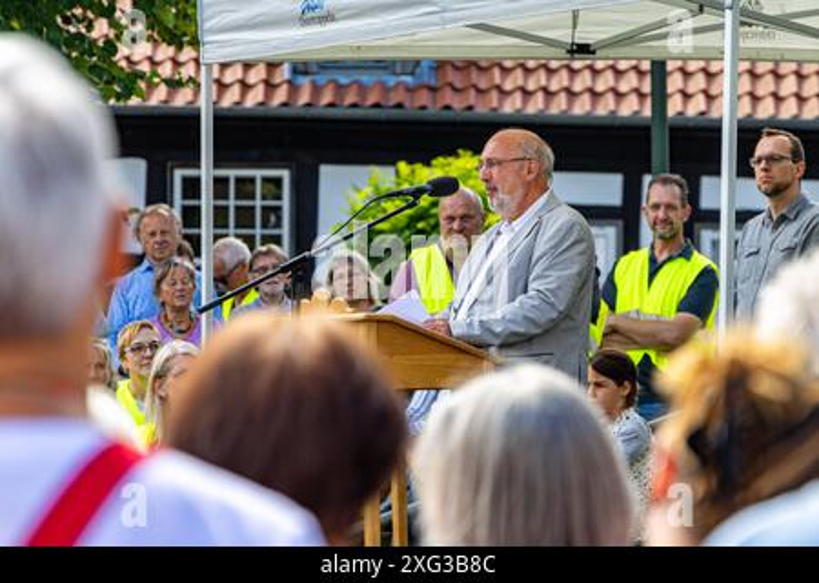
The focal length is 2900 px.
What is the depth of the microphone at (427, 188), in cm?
1034.8
